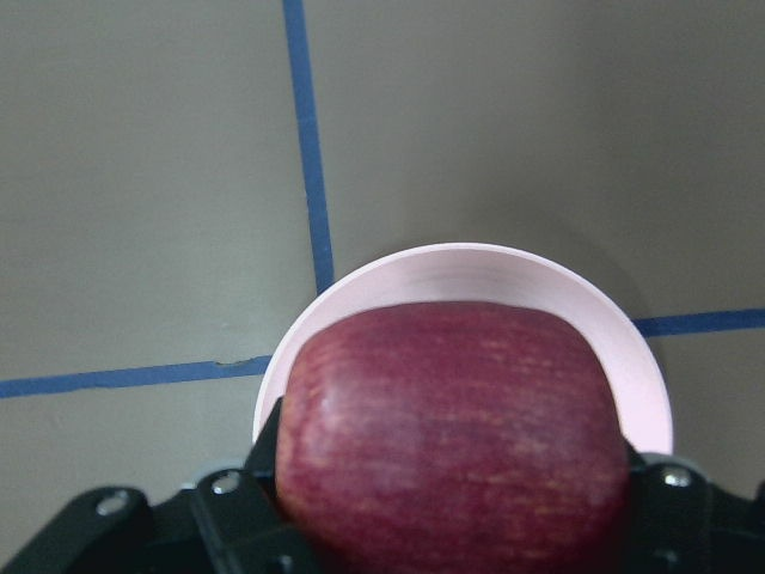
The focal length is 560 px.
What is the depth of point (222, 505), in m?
0.100
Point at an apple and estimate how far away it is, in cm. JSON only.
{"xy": [450, 443], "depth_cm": 10.6}
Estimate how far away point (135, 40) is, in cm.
27.5
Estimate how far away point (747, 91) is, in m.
0.261
